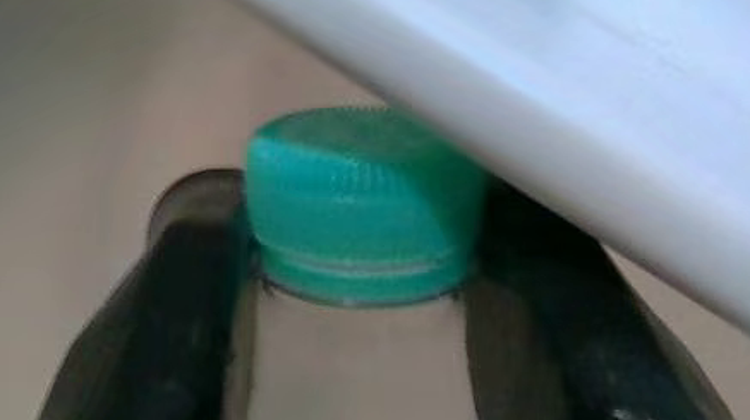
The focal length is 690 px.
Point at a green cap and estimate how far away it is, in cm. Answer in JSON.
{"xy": [362, 201], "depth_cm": 7.1}
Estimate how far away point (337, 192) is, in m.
0.072
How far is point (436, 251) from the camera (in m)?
0.073
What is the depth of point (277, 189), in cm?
7.4
